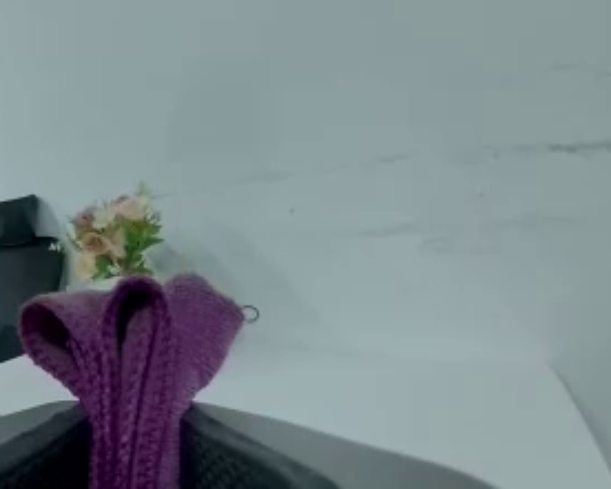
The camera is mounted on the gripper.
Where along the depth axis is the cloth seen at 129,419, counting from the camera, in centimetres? 7.8
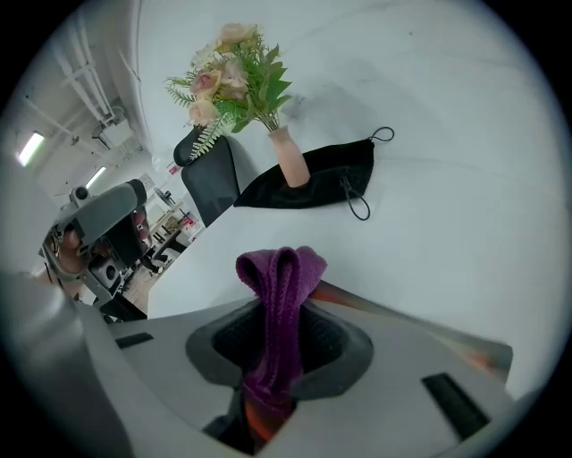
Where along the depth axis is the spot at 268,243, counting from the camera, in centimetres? 20.5
